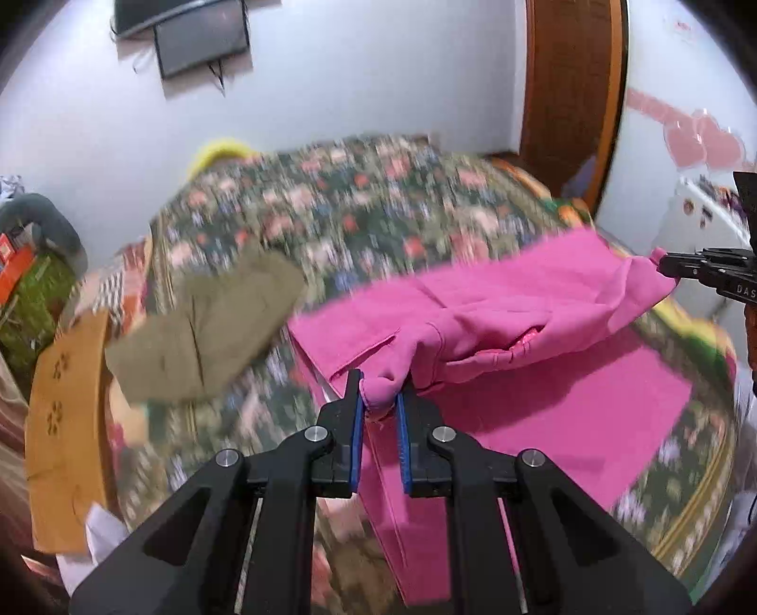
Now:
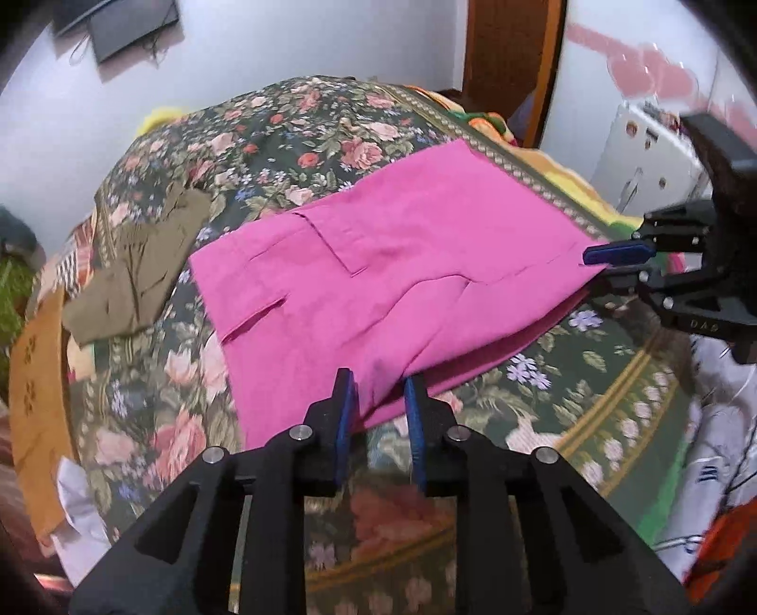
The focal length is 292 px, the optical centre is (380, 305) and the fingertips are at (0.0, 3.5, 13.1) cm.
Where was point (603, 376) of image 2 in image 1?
[678, 504]
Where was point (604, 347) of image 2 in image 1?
[681, 476]
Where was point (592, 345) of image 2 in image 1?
[673, 474]
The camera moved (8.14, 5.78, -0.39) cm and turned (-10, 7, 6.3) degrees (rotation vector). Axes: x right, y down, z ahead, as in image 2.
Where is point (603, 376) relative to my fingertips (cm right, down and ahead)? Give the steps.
Match in image 1: (678, 504)
Lens distortion: too large to triangulate
Depth by eye ≈ 12.6 cm
Right of the camera ≈ 12.6 cm
Down from the camera ≈ 4.1 cm
From the fingertips = (right, down, depth) - fingertips = (12.6, 4.1, 12.6) - (0.0, 3.5, 13.1) = (12.6, 0.6, -0.5) cm
Between the fingers? no
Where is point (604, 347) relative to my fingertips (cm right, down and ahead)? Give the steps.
Match in image 1: (681, 476)
Lens distortion: too large to triangulate
Depth by eye ≈ 14.4 cm
Right of the camera ≈ 14.2 cm
Down from the camera ≈ 2.7 cm
From the fingertips = (right, down, depth) - fingertips = (14.2, 2.7, 14.4) - (0.0, 3.5, 13.1) = (14.2, -0.8, 1.3) cm
Between the fingers? no
